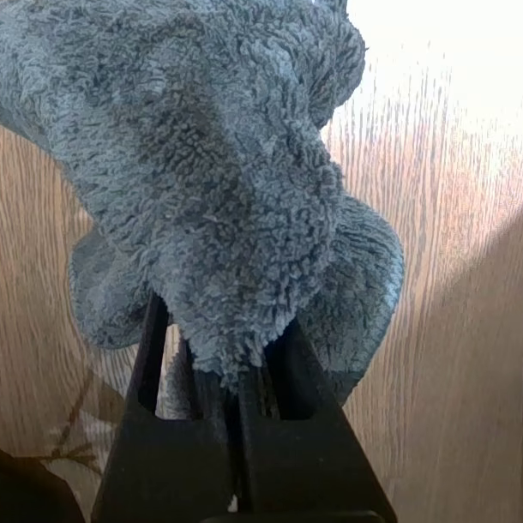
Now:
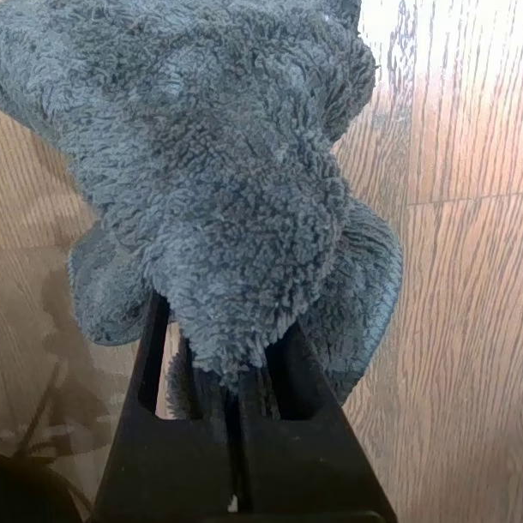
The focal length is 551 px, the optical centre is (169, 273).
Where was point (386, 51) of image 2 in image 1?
hidden
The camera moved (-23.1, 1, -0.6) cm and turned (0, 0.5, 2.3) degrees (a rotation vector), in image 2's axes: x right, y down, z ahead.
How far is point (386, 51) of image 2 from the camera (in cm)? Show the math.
Match in image 1: hidden, so can't triangulate
Depth by eye ≈ 40.4 cm
